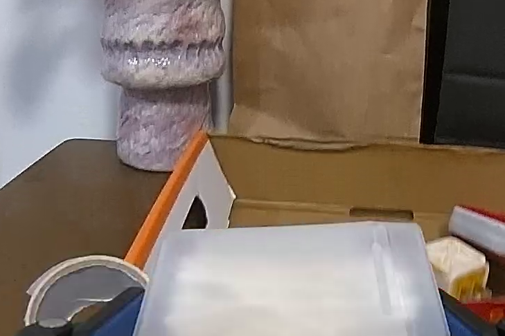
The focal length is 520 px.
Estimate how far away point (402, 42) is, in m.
0.496
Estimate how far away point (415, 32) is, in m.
0.495
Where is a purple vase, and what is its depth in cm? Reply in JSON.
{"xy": [164, 19], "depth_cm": 46.0}
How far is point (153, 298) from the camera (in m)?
0.127
